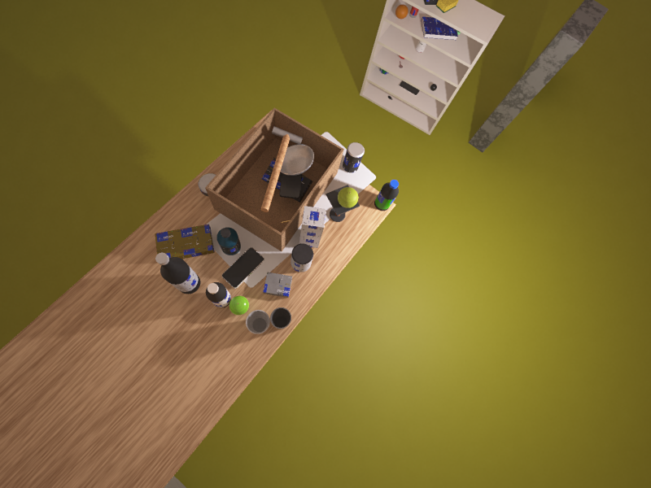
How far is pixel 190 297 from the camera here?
47.81 inches

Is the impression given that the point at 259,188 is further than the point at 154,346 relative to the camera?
Yes

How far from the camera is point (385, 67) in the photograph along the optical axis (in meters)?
2.365

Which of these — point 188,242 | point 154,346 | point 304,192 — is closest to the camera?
point 154,346

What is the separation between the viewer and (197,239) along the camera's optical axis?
4.091ft

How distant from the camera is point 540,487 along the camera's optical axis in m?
1.940

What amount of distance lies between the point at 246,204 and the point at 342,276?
1007 millimetres

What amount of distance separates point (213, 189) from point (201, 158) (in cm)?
128.3

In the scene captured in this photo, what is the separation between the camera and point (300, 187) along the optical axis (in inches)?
51.18

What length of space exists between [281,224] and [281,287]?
24.5 cm

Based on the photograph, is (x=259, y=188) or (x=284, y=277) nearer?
(x=284, y=277)

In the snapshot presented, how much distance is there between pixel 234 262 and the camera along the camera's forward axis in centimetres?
126.2

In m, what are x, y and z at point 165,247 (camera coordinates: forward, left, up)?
(1.225, 0.549, -0.013)

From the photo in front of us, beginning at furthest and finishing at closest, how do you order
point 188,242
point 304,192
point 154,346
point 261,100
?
1. point 261,100
2. point 304,192
3. point 188,242
4. point 154,346

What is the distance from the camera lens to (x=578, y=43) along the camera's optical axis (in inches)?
69.28

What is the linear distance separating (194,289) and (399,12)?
190.9cm

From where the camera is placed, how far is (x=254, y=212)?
1338 millimetres

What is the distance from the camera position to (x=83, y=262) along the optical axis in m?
2.051

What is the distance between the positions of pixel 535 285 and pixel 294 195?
6.152ft

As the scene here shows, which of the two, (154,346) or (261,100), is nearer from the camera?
(154,346)

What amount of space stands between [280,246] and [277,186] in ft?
0.790

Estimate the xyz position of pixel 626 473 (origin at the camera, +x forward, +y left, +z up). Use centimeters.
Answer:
(201.5, -169.9, -129.9)

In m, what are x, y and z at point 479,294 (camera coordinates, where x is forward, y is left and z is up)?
(2.268, -0.981, -0.318)
